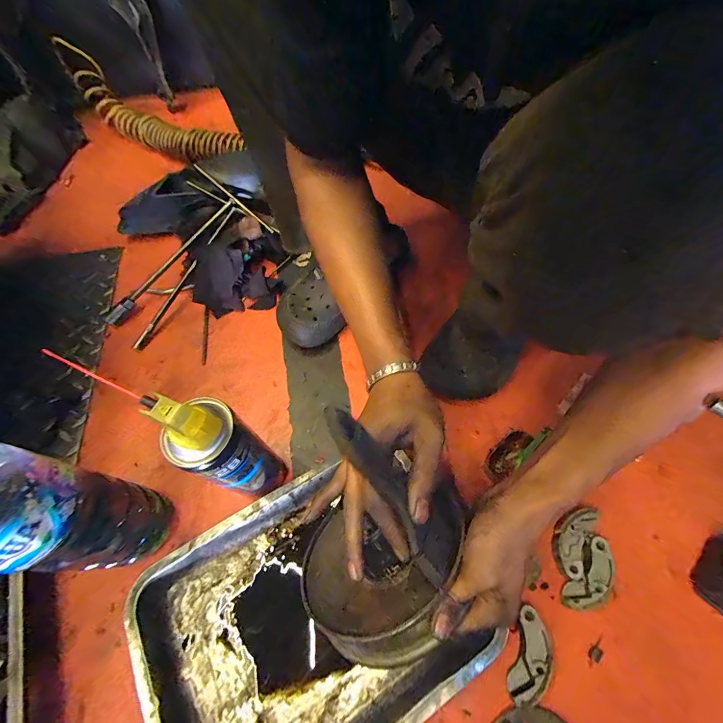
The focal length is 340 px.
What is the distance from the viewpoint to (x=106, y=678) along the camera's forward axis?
370 mm

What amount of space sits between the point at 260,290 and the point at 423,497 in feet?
1.581

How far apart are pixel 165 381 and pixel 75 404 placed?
0.409 feet

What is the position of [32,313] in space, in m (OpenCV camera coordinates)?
(-0.540, -0.079, 0.564)

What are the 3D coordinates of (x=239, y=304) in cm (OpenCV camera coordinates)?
(-21.4, -9.9, 60.2)

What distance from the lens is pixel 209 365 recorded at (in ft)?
1.791

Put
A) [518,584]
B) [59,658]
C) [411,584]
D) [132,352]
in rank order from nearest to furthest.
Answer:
[518,584] < [411,584] < [59,658] < [132,352]

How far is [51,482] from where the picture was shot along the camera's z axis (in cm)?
27.0

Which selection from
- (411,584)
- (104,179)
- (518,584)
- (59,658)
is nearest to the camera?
(518,584)

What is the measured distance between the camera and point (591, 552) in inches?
15.68

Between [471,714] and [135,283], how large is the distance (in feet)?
2.662

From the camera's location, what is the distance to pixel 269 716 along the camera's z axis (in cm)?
34.7

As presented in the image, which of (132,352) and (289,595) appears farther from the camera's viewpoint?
(132,352)

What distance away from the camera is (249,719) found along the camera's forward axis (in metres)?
0.346

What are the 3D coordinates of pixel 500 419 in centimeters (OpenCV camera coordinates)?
(20.7, 8.7, 51.3)

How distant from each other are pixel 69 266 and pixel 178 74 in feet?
2.185

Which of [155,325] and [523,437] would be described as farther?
[155,325]

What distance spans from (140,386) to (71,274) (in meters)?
0.268

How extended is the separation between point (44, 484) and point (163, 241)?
55.6 centimetres

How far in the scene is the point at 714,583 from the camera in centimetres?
36.6

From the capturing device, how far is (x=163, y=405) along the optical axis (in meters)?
0.259

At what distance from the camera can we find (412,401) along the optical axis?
0.887 ft
